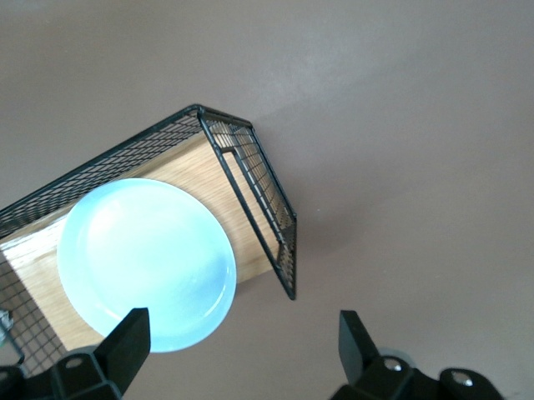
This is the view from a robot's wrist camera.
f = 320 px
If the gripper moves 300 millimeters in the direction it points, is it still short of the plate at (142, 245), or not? No.
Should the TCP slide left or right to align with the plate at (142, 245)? I'd say left.
